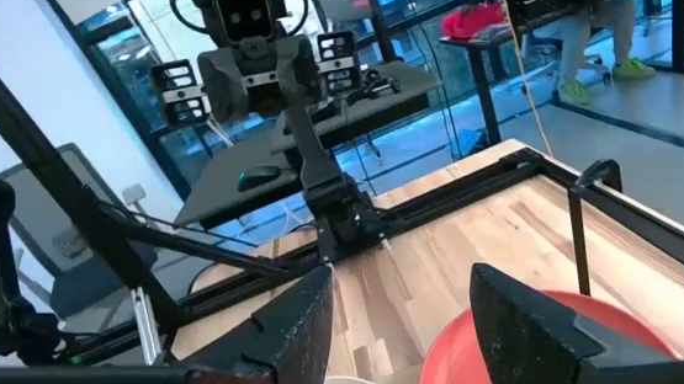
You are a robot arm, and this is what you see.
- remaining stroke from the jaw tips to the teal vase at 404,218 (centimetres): Can't see any teal vase
